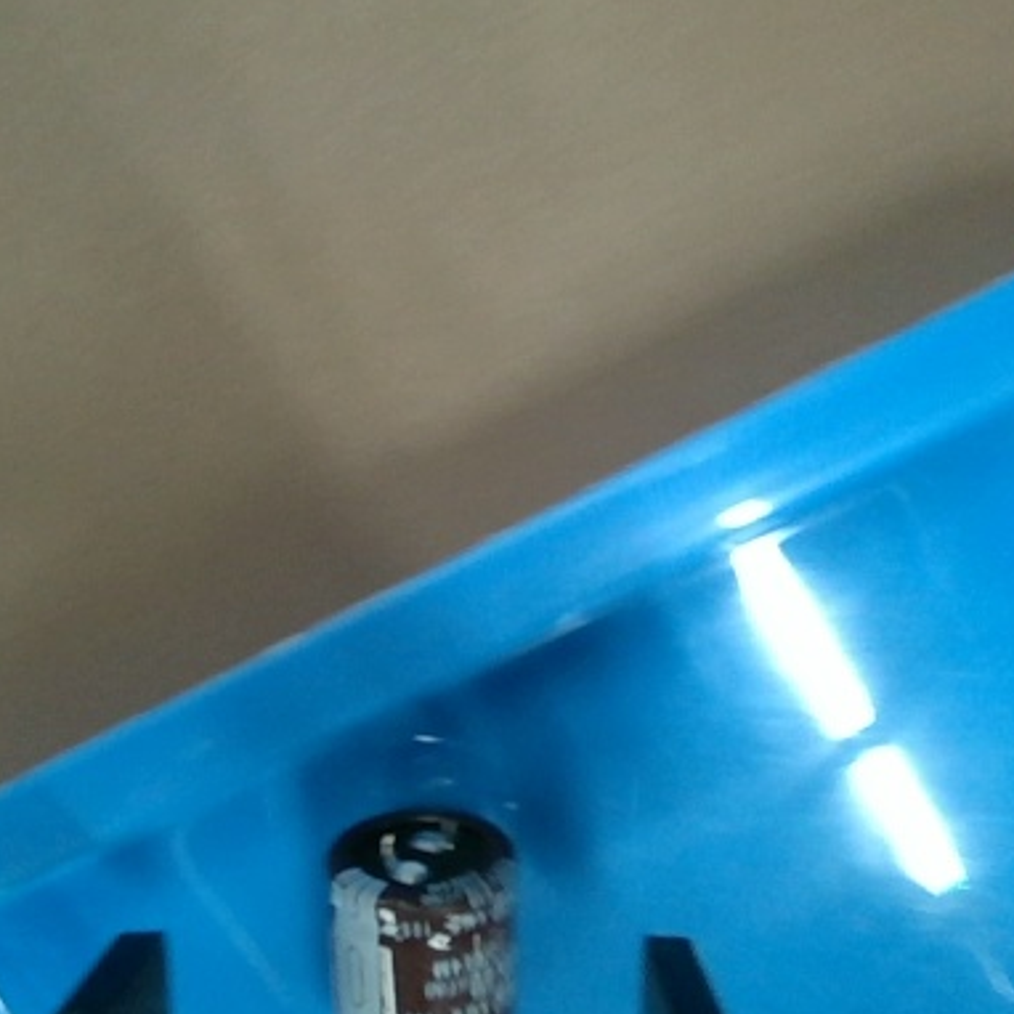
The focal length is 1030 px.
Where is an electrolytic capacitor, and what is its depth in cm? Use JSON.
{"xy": [423, 978], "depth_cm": 16.0}
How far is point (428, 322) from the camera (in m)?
0.156
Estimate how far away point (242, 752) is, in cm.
14.2
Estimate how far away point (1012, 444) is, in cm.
15.7
